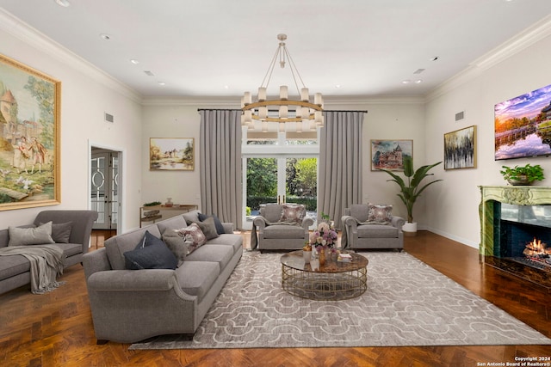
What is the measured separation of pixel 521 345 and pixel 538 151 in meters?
3.06

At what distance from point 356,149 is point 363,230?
266 centimetres

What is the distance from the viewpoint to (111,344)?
2402mm

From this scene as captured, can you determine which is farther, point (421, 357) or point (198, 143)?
point (198, 143)

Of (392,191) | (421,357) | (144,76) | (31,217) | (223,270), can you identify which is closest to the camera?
(421,357)

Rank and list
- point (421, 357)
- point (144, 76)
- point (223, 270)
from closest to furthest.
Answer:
point (421, 357) < point (223, 270) < point (144, 76)

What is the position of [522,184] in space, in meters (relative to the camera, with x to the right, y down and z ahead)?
(3.65, 0.01, 4.30)

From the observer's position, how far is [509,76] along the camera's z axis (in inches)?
187

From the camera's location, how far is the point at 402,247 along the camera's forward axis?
5.48m

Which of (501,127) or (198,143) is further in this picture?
(198,143)

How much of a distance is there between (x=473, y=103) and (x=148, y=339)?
6.58 meters

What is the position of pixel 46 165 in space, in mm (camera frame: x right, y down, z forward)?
(-3567, -282, 4539)

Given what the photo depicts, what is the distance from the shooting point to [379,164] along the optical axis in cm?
755

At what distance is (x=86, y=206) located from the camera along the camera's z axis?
17.7 feet

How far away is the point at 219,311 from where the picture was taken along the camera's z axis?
2980 mm

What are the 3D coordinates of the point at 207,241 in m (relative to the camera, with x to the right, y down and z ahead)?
(-1.02, 0.87, 4.32)

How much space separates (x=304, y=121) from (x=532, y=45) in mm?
3522

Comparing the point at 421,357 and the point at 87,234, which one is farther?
the point at 87,234

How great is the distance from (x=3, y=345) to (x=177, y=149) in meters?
5.69

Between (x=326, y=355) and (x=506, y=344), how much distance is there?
59.2 inches

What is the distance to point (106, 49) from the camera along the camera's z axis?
482 centimetres

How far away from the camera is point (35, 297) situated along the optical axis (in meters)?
3.32

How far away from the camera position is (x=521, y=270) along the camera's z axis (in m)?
4.12
